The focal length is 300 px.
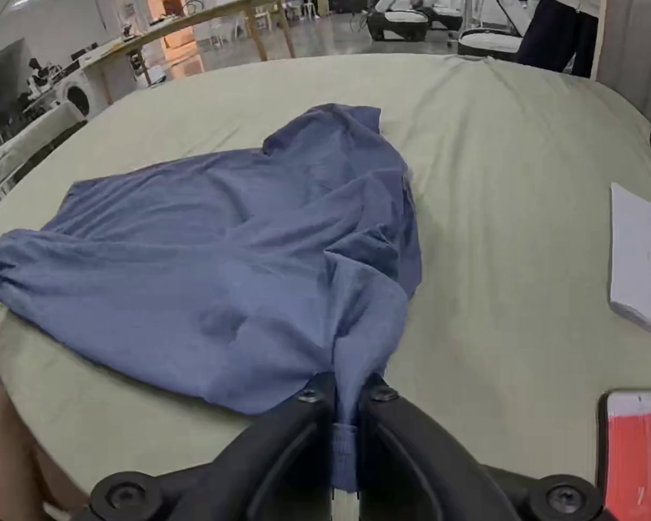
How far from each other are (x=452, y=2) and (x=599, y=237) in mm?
4993

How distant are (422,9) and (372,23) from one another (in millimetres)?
1205

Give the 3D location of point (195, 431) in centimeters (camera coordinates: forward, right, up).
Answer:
(18.9, -9.7, -12.6)

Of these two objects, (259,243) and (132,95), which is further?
(132,95)

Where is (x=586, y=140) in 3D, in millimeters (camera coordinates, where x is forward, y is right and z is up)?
(350, 433, 199)

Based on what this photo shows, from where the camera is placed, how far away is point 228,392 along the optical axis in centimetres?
17.7

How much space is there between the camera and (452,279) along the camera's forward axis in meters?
0.239

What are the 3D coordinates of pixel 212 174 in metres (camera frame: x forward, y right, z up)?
(0.382, -0.154, 0.115)

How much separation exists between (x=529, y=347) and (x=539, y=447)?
76 millimetres

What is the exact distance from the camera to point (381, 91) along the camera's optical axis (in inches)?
21.65

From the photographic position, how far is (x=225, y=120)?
55.5 cm

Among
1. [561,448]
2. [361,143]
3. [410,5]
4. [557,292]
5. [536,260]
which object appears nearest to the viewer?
[561,448]

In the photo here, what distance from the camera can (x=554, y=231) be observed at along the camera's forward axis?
251 millimetres

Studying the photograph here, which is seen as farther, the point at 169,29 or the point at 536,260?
the point at 169,29

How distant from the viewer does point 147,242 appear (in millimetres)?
310

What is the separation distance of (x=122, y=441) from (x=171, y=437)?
52mm

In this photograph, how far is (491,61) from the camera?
0.689 m

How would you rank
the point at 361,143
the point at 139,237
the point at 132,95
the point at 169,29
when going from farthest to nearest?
the point at 169,29 > the point at 132,95 > the point at 361,143 > the point at 139,237

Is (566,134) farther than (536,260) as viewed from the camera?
Yes

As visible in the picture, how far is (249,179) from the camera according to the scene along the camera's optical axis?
14.14 inches

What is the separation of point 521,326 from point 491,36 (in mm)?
2427

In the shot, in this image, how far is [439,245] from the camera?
0.265 m

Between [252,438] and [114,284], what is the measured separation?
267 mm
